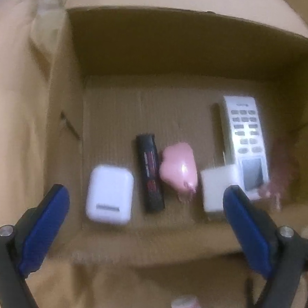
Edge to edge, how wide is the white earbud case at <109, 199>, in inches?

1.7 inches

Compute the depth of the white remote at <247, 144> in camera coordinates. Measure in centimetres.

22.3 centimetres

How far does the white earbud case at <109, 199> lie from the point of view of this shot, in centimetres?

19.1 centimetres

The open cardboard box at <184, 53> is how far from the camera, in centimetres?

22.2 centimetres

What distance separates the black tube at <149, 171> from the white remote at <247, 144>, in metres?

0.113 metres

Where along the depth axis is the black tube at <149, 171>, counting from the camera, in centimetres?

21.2 centimetres

